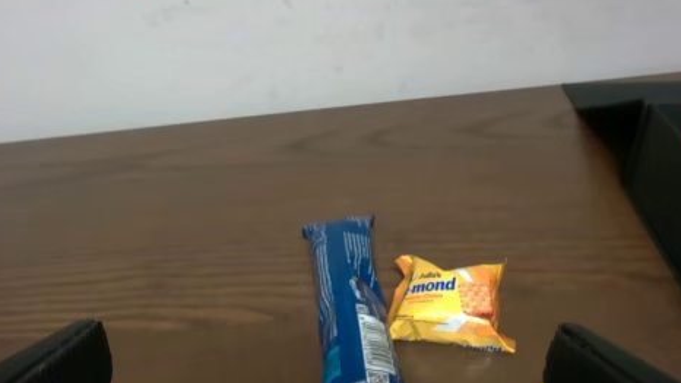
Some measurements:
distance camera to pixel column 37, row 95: 59 cm
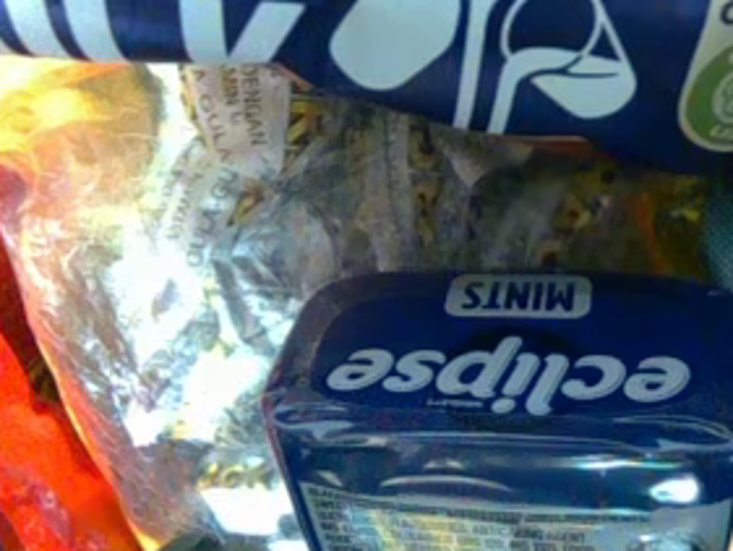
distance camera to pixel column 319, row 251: 9 cm
